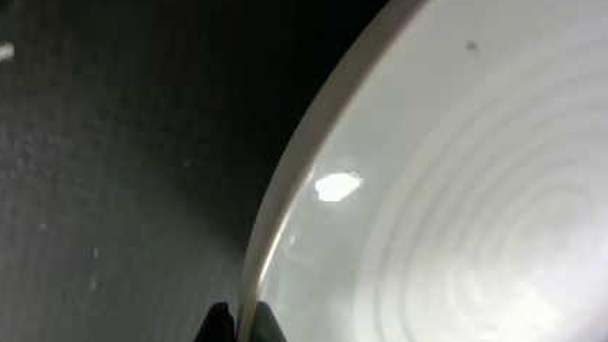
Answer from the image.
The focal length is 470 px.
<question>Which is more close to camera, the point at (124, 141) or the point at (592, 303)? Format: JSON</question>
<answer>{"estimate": "point at (124, 141)"}</answer>
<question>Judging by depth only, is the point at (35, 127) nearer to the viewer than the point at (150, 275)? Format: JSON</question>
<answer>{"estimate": true}</answer>
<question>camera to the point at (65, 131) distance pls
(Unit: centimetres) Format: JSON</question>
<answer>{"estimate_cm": 12.2}</answer>
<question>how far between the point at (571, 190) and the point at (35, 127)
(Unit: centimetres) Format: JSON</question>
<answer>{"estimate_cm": 15.8}</answer>
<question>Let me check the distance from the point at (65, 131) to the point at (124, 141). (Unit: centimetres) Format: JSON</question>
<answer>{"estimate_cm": 1.6}</answer>
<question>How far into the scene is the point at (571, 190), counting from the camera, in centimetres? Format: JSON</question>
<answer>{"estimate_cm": 15.1}</answer>
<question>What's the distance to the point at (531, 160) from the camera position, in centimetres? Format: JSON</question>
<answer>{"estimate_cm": 14.0}</answer>
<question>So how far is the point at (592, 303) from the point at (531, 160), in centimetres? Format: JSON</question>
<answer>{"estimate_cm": 7.3}</answer>
